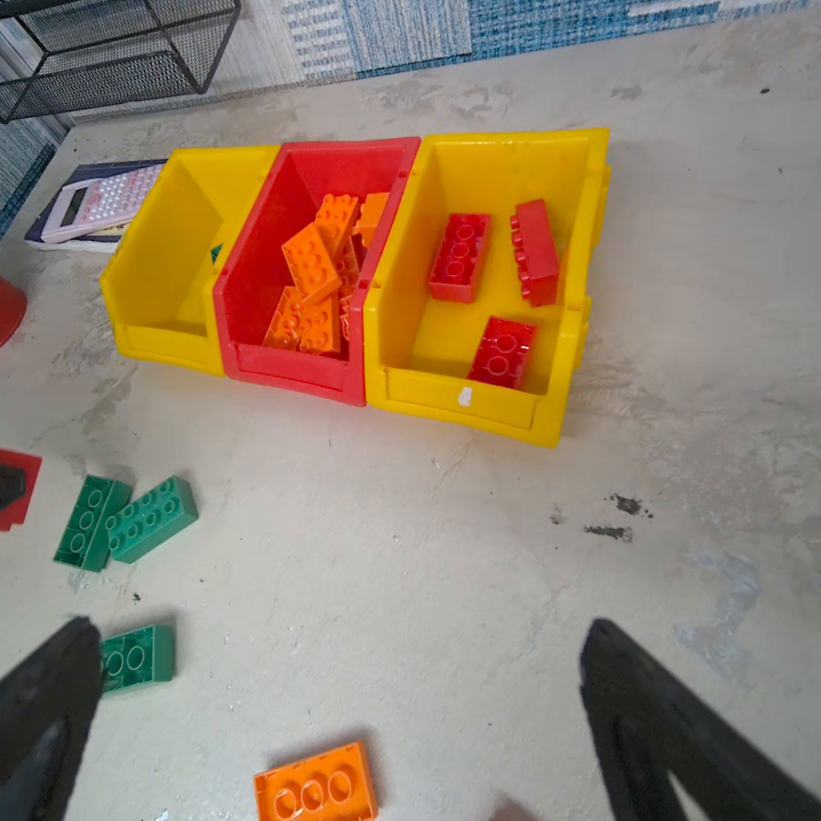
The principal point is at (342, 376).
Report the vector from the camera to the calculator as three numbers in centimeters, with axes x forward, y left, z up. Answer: (56.1, 28.1, 18.6)
